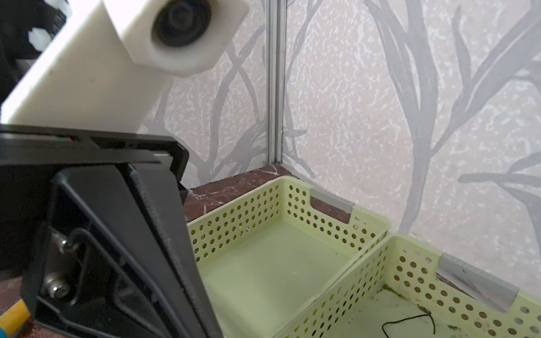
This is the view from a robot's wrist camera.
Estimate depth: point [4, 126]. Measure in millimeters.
104 millimeters.
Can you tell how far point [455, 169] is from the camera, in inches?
19.1 inches.
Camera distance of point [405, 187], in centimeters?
56.1 centimeters.
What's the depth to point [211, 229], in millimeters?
478 millimeters.
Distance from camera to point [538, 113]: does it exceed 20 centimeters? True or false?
True.
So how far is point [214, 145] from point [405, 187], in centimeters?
43.3 centimeters.
